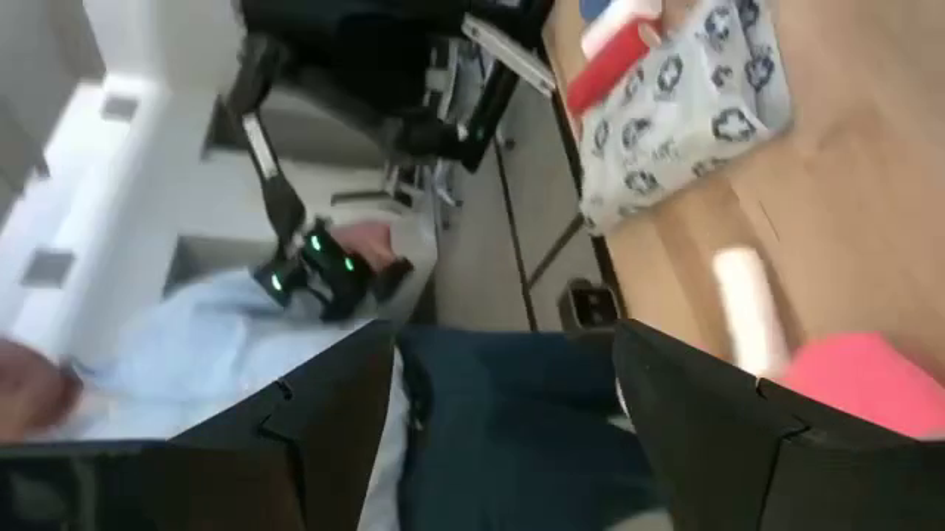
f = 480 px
Operator: Which way should the camera pan to bring the white patterned pouch to the centre of the view, right or left?
Robot: right
Operator: Would a small rightward step of the gripper, as seen by the wrist camera, shrink its side-to-side gap to the white patterned pouch?
Robot: yes
Operator: Suppose the white tube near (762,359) is slid to the left in the camera's view while the gripper stays still. Relative to the gripper, is the white tube moving toward it or away from it?
Robot: toward it
Operator: With the camera turning leftward, would whatever is at the centre of the current view leave the shot earlier or later than the white tube?
Robot: later
